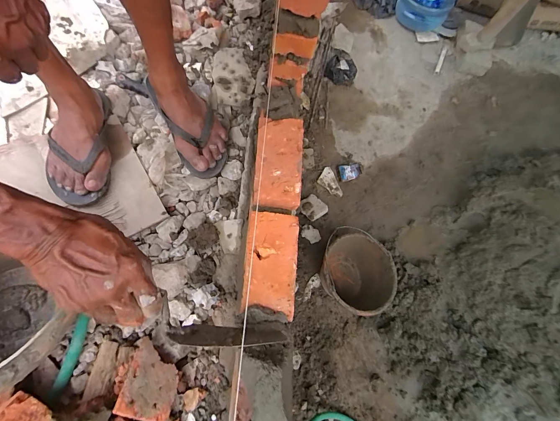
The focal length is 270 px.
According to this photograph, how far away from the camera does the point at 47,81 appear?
18.77 inches

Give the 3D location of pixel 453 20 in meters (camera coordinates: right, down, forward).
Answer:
(0.949, -1.038, 1.501)

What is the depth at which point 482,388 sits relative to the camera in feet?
2.846

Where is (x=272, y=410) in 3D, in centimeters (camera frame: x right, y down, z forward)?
(-0.9, 22.8, 31.4)

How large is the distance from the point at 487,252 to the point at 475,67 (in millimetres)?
937

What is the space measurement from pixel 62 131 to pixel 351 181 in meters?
0.923

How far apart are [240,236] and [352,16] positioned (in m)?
1.495

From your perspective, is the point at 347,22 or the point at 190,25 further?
the point at 347,22

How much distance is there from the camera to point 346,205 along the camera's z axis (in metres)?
1.088

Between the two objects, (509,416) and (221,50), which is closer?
(221,50)

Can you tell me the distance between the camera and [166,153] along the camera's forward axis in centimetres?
58.0

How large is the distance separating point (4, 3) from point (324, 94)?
3.823 ft

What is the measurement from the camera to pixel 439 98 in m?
1.347

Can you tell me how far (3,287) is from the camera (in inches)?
17.70

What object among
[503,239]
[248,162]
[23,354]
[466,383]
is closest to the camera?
[23,354]

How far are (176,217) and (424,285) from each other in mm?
846

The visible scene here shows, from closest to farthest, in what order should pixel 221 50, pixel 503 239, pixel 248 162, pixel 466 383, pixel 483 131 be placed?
pixel 248 162
pixel 221 50
pixel 466 383
pixel 503 239
pixel 483 131

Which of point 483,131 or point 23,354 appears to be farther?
point 483,131

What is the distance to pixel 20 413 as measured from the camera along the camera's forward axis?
0.375 metres

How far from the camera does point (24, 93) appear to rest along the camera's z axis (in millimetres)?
573

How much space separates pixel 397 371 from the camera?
2.946ft

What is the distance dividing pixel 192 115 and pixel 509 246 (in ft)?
3.795

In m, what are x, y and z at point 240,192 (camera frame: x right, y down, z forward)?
(-0.089, -0.040, 0.610)
